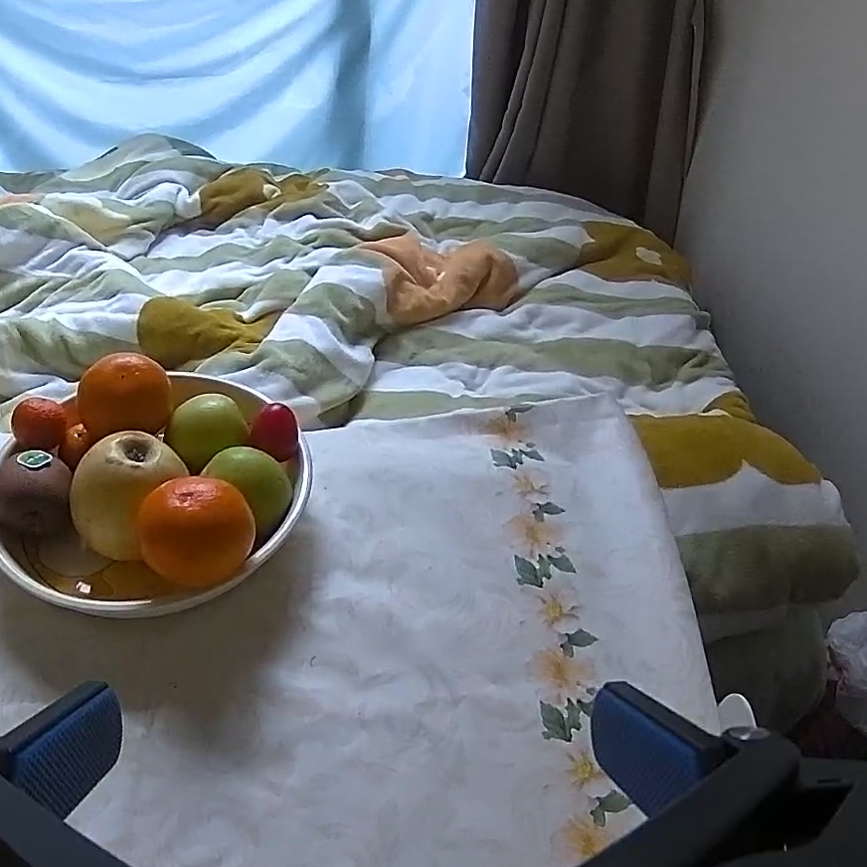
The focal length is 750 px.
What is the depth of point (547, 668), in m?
0.37
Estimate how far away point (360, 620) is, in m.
0.39
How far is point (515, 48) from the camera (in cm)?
118.6
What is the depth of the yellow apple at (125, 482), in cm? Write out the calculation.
True size ≈ 7.0 cm
Edge pixels: (89, 548), (153, 435)
Size in pixels = sqrt((153 - 89)^2 + (548 - 435)^2) = 130 px
Depth = focal length * true size / size in pixels = 750 * 7.0 / 130 = 40.4 cm
